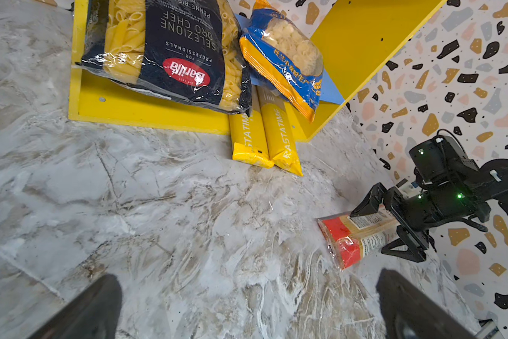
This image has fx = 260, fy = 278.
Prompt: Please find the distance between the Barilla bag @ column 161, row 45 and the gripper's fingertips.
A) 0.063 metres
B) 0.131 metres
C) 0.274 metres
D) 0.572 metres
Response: C) 0.274 metres

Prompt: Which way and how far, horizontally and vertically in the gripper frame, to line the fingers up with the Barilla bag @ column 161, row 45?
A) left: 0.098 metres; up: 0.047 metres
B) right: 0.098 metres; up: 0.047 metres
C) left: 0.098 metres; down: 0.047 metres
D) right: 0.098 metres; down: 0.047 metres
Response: A) left: 0.098 metres; up: 0.047 metres

